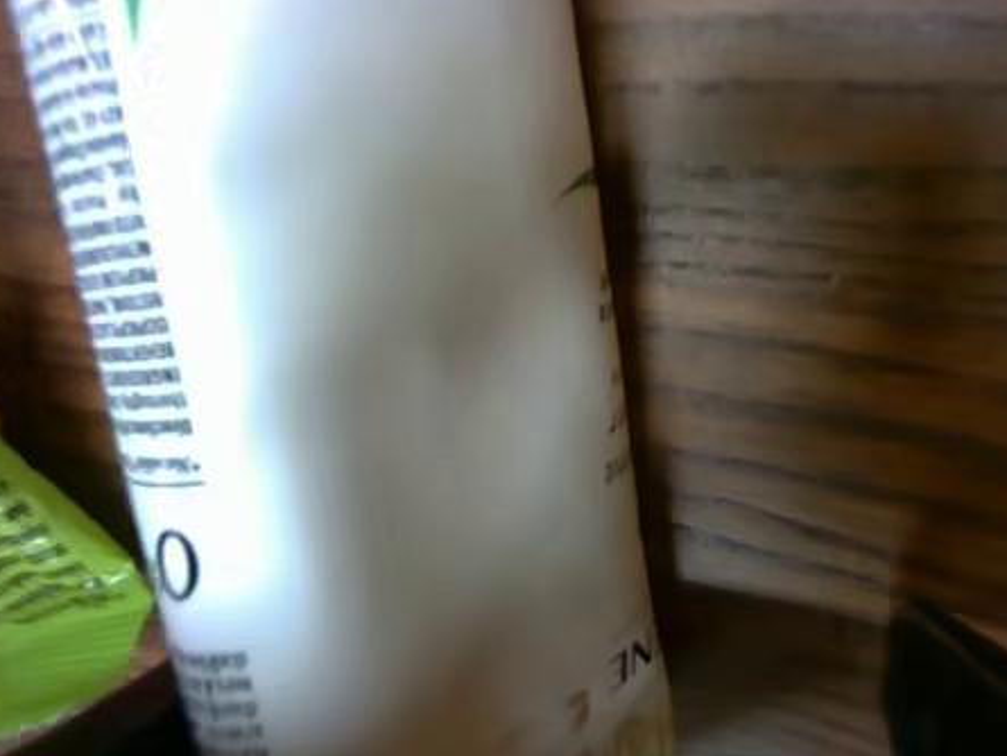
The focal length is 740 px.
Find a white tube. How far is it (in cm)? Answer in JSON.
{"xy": [311, 116], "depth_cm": 6.0}
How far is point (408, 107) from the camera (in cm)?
6.4
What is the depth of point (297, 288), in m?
0.061
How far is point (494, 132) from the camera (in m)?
0.071
